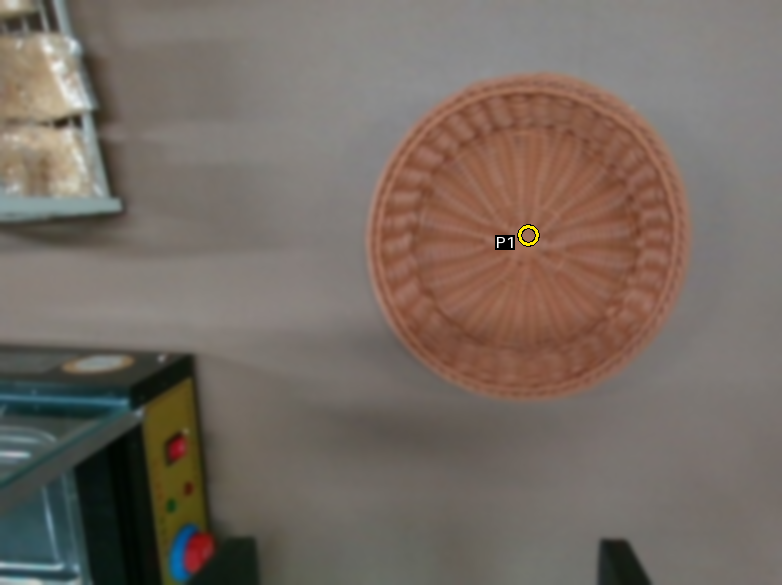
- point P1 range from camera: 22.5 in
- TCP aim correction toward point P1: right: 2.6 in / up: 4.2 in
